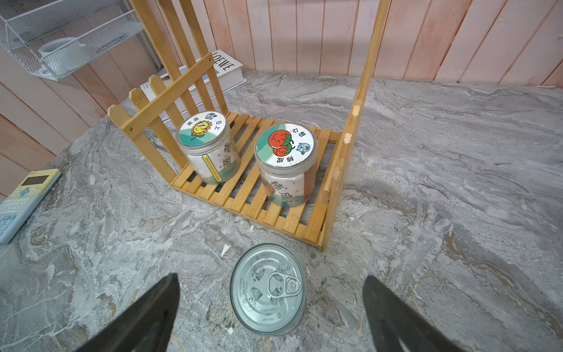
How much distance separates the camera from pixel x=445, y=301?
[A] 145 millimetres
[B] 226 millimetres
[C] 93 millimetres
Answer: [B]
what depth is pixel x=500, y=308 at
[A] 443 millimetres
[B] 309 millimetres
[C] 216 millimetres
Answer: [C]
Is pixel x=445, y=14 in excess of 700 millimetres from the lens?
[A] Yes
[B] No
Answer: [B]
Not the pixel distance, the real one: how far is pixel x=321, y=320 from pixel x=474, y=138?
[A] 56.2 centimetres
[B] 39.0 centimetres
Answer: [B]
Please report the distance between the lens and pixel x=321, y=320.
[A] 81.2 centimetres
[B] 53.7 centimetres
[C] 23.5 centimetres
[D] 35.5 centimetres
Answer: [C]
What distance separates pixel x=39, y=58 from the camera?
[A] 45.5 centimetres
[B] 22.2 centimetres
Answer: [A]
